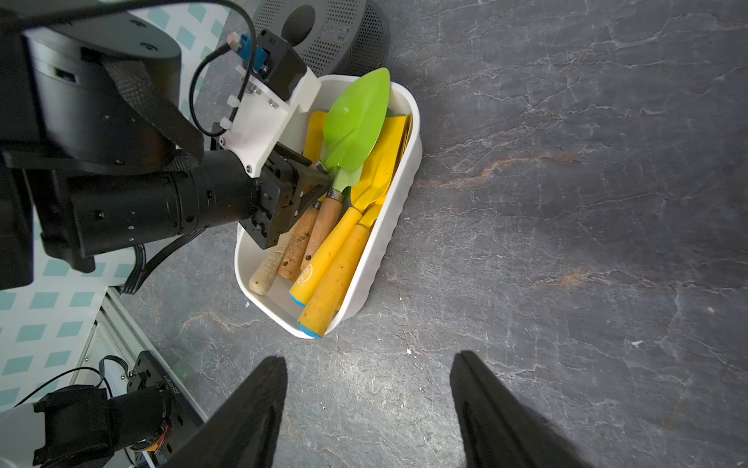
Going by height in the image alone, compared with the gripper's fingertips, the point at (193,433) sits lower.
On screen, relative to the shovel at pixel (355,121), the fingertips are lower.
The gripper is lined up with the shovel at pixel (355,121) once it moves 0.015 metres to the left and 0.058 metres up.
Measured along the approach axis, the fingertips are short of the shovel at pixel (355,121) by 0.217 metres.
